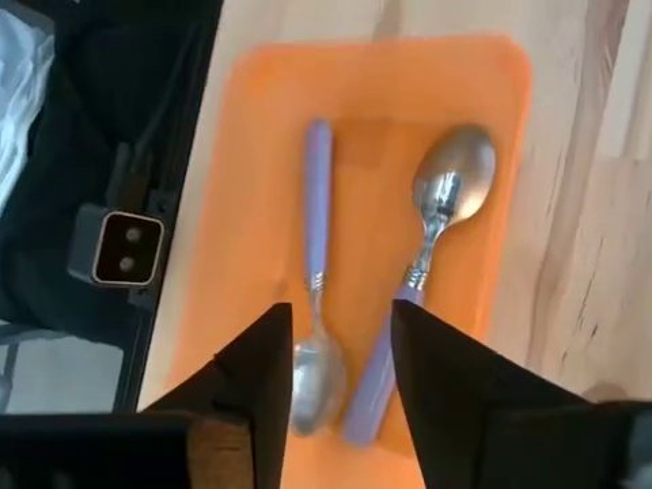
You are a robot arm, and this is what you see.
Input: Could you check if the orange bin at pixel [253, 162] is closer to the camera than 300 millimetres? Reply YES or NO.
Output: YES
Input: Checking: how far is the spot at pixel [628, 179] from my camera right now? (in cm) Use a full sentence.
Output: The distance between the lens and the spot at pixel [628, 179] is 18.6 centimetres.
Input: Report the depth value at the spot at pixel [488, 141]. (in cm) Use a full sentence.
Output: The distance from the camera to the spot at pixel [488, 141] is 20.1 centimetres.
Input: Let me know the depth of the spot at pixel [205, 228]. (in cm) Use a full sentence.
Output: The depth of the spot at pixel [205, 228] is 27.5 centimetres.
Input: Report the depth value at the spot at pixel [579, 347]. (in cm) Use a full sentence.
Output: The spot at pixel [579, 347] has a depth from the camera of 18.8 centimetres.
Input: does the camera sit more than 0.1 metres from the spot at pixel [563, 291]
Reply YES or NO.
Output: YES
